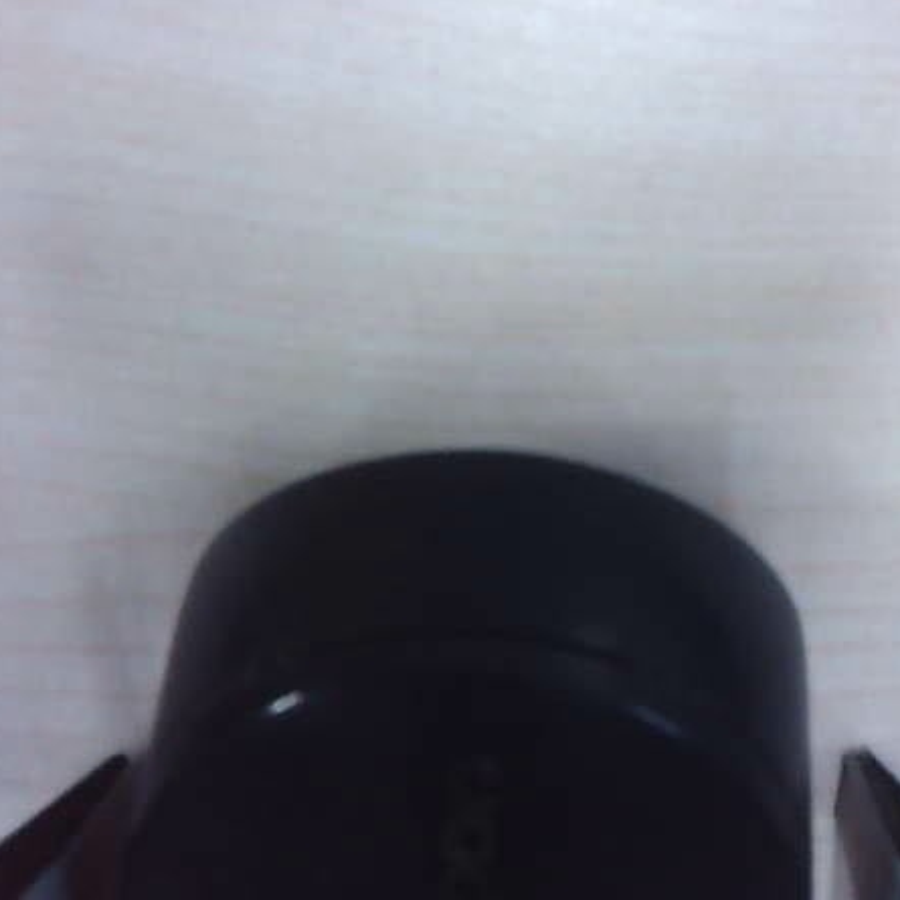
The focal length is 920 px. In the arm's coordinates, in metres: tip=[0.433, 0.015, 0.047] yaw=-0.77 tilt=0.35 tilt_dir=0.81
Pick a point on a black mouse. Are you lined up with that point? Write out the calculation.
Black mouse: at (488, 676)
Spot straight below the gripper: (503, 717)
Gap right in the picture ≈ 0.002 m
Gap up in the picture ≈ 0.022 m
Picture right, in the arm's axes = (cos(yaw), sin(yaw)) = (cos(-0.77), sin(-0.77)) = (0.718, -0.696)
Picture up, in the arm's axes = (-sin(yaw), cos(yaw)) = (0.696, 0.718)
Move = gap right × picture right + gap up × picture up = 0.002 × (0.718, -0.696) + 0.022 × (0.696, 0.718) = (0.017, 0.014) m
Goal = tip + move = (0.433, 0.015) + (0.017, 0.014) = (0.450, 0.029) m
Distance to move = √(0.017² + 0.014²) = 0.022 m
Lined up (within 0.02 m)? 0.022 ≥ 0.02, so no
